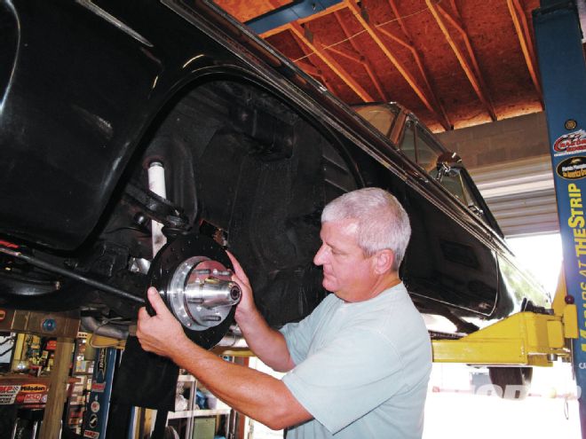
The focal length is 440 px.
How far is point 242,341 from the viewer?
2322mm

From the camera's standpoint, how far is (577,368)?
222 centimetres

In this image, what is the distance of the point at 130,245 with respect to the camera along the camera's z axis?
1.25 meters

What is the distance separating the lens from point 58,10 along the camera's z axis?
71 centimetres

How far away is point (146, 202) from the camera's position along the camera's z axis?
39.6 inches

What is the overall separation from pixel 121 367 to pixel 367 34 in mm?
5438

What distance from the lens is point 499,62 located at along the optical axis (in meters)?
5.56

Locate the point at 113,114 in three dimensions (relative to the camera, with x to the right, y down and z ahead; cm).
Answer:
(-32, -19, 78)

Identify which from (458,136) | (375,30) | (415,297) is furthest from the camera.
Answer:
(458,136)

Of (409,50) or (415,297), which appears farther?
(409,50)

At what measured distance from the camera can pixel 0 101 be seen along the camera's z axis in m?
0.65

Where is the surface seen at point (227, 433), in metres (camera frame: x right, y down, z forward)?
(-0.77, 2.53, 5.15)

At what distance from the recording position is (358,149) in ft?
5.03

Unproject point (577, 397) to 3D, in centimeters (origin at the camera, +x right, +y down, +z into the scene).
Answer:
(147, 92, 225)

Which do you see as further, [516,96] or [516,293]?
[516,96]

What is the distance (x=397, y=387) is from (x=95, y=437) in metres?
2.79

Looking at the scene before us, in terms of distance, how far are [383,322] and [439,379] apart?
10.1m

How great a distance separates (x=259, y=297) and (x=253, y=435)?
547cm

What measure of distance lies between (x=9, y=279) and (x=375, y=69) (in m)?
5.64

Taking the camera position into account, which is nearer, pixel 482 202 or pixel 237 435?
pixel 482 202

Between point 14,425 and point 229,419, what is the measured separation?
248cm

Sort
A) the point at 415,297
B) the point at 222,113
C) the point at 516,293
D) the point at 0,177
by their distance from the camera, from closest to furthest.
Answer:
the point at 0,177, the point at 222,113, the point at 415,297, the point at 516,293

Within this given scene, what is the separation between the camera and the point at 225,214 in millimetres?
1517
